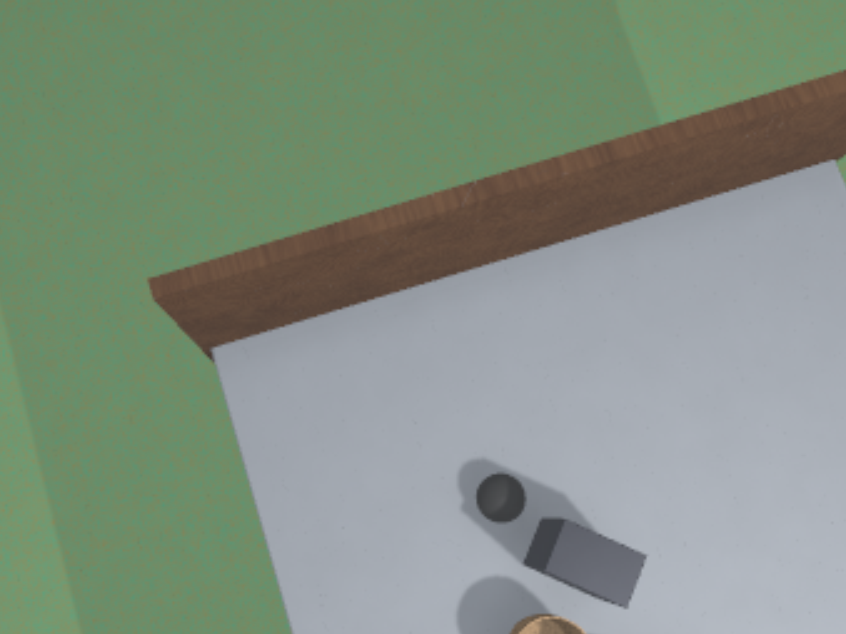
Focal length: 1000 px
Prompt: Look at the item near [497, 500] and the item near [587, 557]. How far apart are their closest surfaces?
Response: 3 centimetres

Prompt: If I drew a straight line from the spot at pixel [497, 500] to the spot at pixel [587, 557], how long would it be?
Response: 13 centimetres

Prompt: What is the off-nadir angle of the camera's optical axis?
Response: 12°

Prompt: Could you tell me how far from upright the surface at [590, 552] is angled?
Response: 90°

